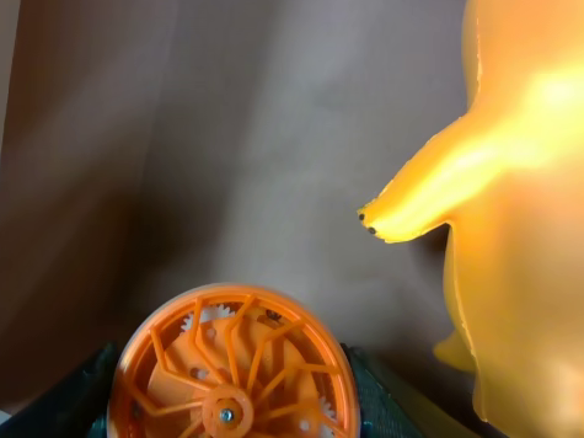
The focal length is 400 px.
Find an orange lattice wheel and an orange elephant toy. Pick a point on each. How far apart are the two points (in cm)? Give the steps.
Orange lattice wheel: pixel (235, 370), depth ~ 7.8 cm
Orange elephant toy: pixel (521, 175), depth ~ 9.3 cm
Offset across the image ~ 7.8 cm
Depth offset = 9.3 - 7.8 = 1.5 cm
Straight-line distance = sqrt(offset across the image**2 + depth offset**2) = sqrt(7.8**2 + 1.5**2) = 7.9 cm
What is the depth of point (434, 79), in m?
0.144
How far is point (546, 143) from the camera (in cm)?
9.2
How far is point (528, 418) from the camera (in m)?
0.091
